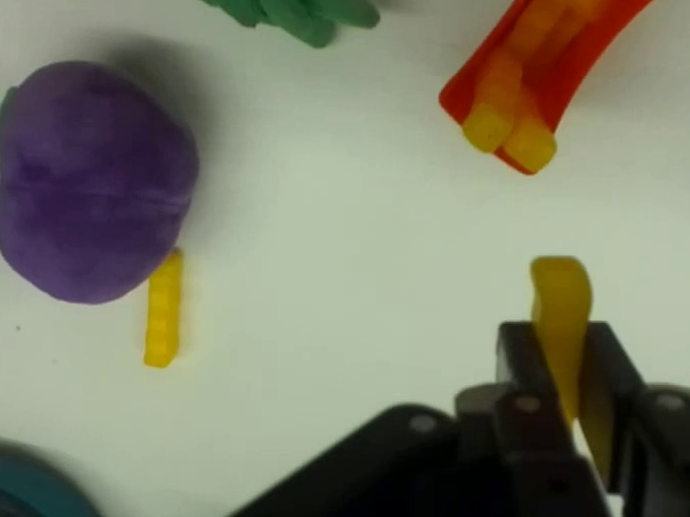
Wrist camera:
A string stretched from the purple plush at pixel (93, 182) to the yellow plush fry at pixel (561, 300) would measure 164 mm.
In the depth comparison of the yellow plush fry at pixel (561, 300) and point (588, 43), the closer one is the yellow plush fry at pixel (561, 300).
From the lens, point (274, 284) is about 316 mm away.
